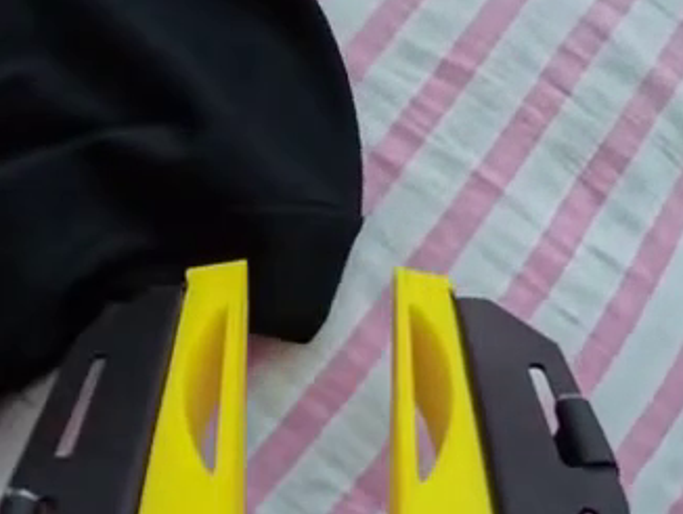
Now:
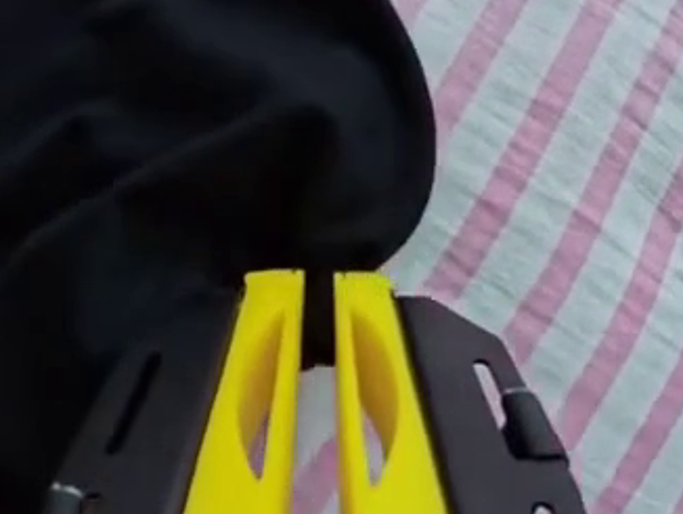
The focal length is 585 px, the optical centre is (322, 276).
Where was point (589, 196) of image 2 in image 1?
[494, 158]
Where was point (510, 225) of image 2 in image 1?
[401, 180]
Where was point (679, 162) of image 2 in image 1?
[608, 132]
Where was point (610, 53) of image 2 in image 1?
[534, 17]
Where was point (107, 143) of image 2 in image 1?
[43, 93]
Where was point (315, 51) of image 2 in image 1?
[225, 13]
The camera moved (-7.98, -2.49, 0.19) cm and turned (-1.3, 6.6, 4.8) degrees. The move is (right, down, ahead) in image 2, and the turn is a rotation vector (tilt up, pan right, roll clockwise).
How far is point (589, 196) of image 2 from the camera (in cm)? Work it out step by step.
Match in image 1: (494, 158)
Lens distortion: too large to triangulate
Estimated depth ≈ 24.6 cm
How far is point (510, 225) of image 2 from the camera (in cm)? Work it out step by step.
Match in image 1: (401, 180)
Lens distortion: small
Without the rotation = (401, 180) rotated by (1.3, -6.6, -4.8) degrees = (325, 164)
Shift in x = 325 - 510 = -185 px
Pixels from centre = 325 - 322 = 3 px
Depth = (focal length · move right - pixels from centre · move ahead) / shift = (585 · (-7.98) - 3 · 0.19) / (-185) = (-4668.3 - 0.57) / (-185) = -4668.87 / (-185) = 25.2 cm
